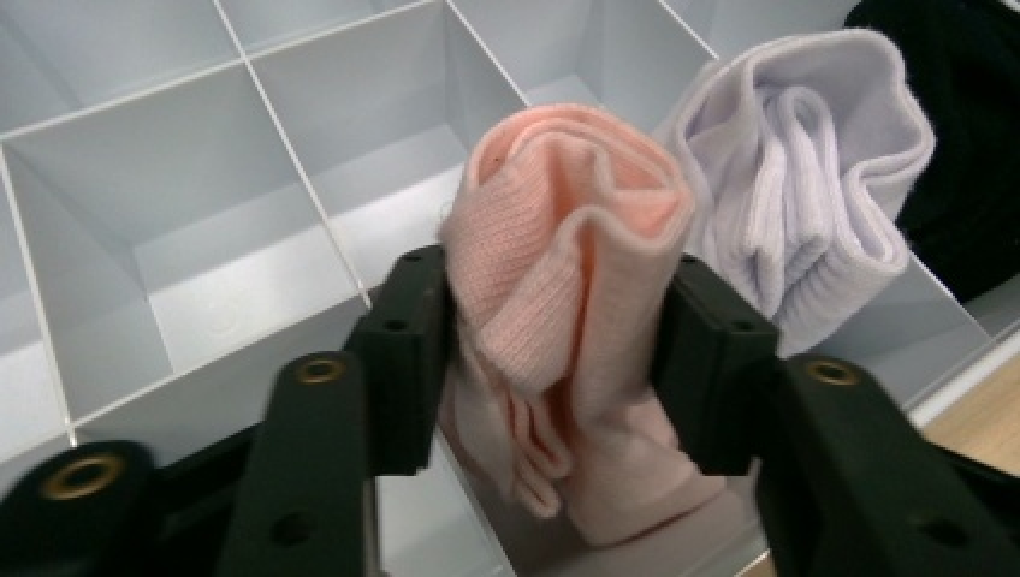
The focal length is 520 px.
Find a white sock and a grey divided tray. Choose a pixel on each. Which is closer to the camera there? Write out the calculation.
White sock: pixel (807, 155), depth ≈ 11.3 cm
Grey divided tray: pixel (145, 181), depth ≈ 15.7 cm
Comparison: 11.3 < 15.7
Closer: white sock
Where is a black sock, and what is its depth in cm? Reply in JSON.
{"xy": [951, 143], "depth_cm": 12.1}
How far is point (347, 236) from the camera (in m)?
0.184
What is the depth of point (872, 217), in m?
0.109
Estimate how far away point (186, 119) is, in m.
0.147
